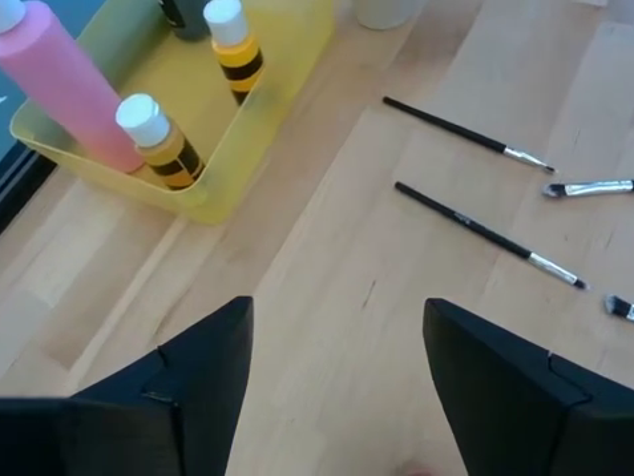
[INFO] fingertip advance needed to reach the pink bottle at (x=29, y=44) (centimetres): 19.0
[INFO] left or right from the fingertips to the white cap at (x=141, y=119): left
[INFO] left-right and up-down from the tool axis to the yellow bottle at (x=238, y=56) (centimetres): left 5.4 and up 7.5
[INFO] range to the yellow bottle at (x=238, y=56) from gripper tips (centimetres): 26.3
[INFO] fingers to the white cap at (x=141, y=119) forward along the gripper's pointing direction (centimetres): 18.0
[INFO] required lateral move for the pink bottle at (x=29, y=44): left
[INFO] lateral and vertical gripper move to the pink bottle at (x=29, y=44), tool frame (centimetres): left 17.5 and up 8.0
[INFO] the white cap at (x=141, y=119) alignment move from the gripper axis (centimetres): left 10.8 and up 3.6
